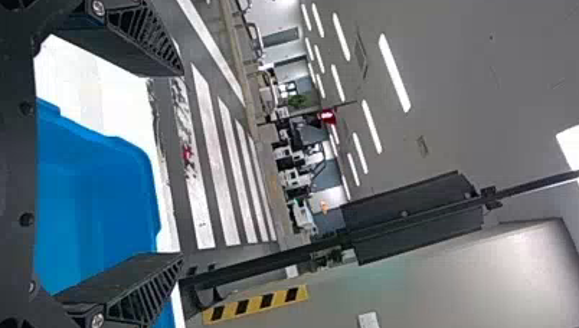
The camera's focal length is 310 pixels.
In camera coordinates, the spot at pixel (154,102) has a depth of 99.2 in.
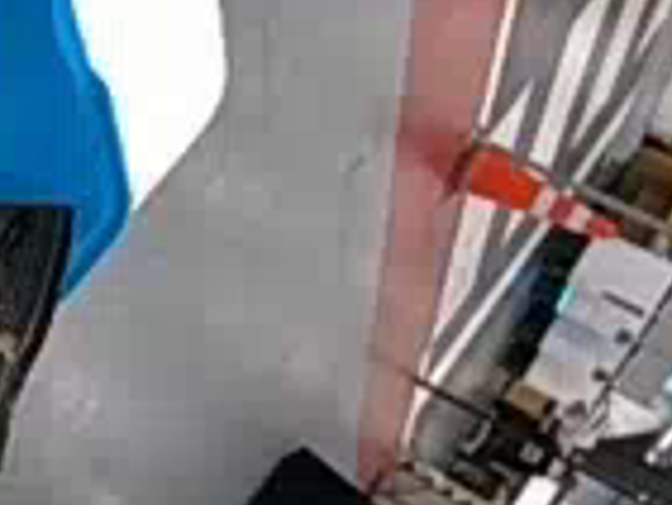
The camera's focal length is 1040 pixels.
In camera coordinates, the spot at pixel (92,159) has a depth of 21.8 in.
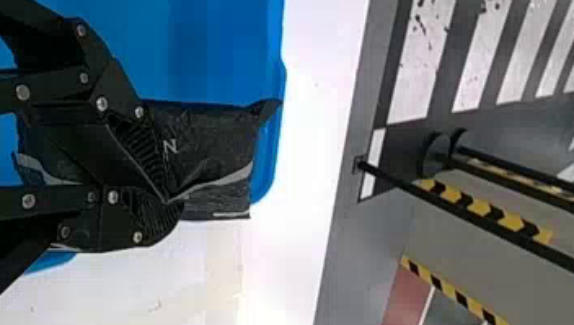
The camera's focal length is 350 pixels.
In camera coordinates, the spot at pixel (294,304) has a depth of 21.7 in.
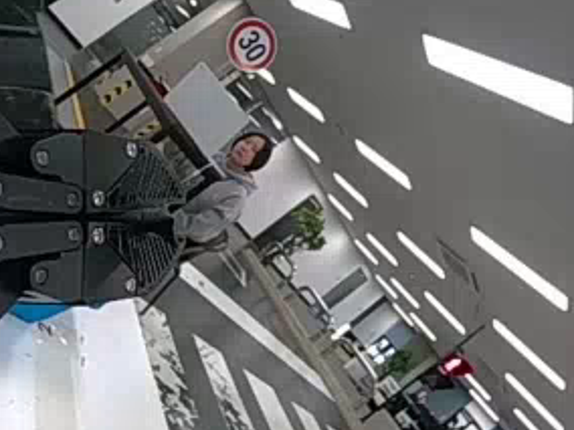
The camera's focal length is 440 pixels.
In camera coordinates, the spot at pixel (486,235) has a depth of 173.0 in.
